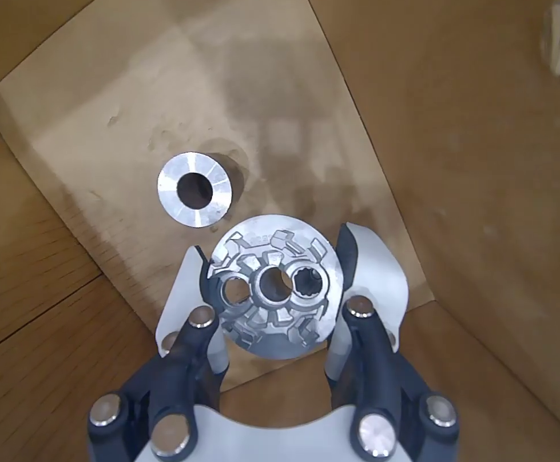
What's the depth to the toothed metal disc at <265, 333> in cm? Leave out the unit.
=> 11.3
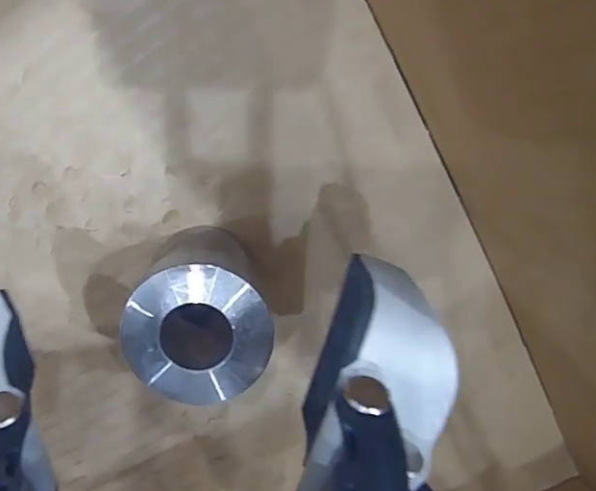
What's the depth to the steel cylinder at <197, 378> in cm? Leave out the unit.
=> 12.2
